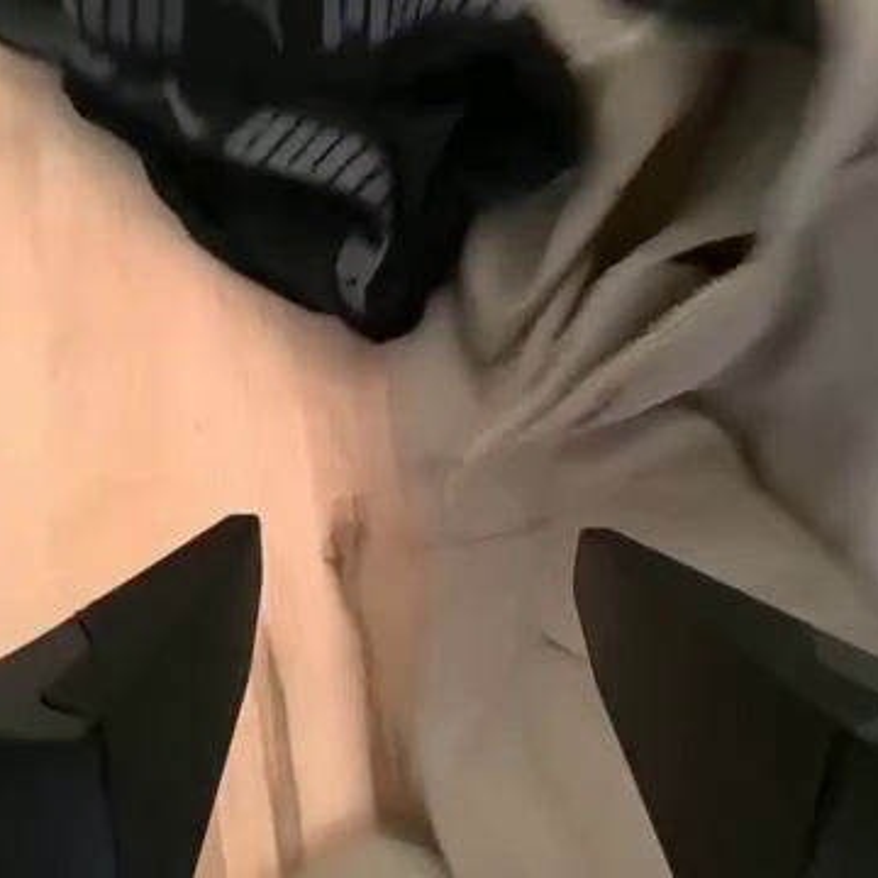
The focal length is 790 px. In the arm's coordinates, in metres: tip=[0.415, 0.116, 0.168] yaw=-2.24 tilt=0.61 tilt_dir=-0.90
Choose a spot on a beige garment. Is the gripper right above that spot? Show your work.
Beige garment: at (754, 106)
Where the gripper would land: (292, 608)
Offset right in the image: about 0.123 m
Offset up in the image: about 0.144 m
Image right, in the arm's axes = (cos(yaw), sin(yaw)) = (cos(-2.24), sin(-2.24)) = (-0.620, -0.784)
Image up, in the arm's axes = (-sin(yaw), cos(yaw)) = (0.784, -0.620)
Move = offset right * image right + offset up * image up = 0.123 * (-0.620, -0.784) + 0.144 * (0.784, -0.620) = (0.037, -0.186) m
New position = tip + move = (0.415, 0.116) + (0.037, -0.186) = (0.452, -0.070) m
Distance to move = sqrt(0.037^2 + (-0.186)^2) = 0.190 m
Lined up (within 0.02 m)? 0.190 >= 0.02, so no
